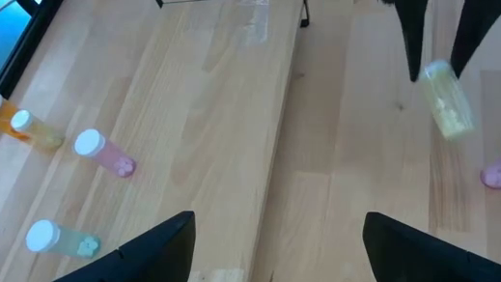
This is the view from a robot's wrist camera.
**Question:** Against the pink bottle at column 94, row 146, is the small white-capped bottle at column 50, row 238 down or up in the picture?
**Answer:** Down.

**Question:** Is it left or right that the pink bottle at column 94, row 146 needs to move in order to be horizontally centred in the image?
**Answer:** Right.

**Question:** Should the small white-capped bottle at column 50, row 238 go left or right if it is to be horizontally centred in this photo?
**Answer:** Right.

